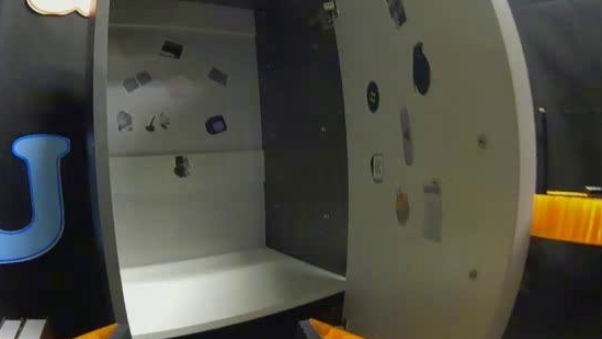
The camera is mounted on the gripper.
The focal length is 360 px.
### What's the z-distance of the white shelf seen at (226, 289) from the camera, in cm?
Estimated at 51.5 centimetres.

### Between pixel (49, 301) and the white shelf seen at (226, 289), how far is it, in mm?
About 456 millimetres.

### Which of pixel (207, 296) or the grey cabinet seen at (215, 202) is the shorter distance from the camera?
I'd say pixel (207, 296).

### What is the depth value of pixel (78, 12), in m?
0.629 metres.

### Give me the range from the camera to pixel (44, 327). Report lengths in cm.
Depth: 40.2 centimetres.

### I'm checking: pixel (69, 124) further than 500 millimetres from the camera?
Yep.

